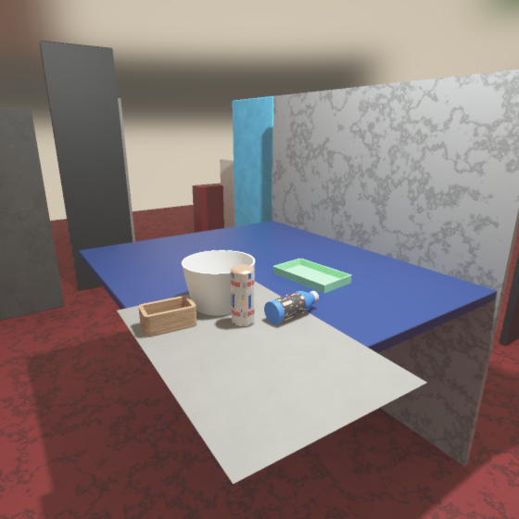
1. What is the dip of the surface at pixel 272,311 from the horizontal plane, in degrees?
around 89 deg
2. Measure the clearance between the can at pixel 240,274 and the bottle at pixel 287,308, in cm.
around 2.4 centimetres
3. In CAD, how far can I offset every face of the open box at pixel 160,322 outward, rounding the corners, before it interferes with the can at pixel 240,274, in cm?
around 8.0 centimetres
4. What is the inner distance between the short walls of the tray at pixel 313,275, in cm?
around 19.9 centimetres
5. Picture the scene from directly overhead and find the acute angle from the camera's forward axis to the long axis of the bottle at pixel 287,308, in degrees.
around 50 deg
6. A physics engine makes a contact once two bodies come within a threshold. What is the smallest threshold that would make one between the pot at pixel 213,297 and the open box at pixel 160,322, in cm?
around 1.6 centimetres
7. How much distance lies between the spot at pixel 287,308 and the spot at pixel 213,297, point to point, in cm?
around 17.4 centimetres
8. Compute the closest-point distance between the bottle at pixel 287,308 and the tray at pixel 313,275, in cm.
around 8.8 centimetres
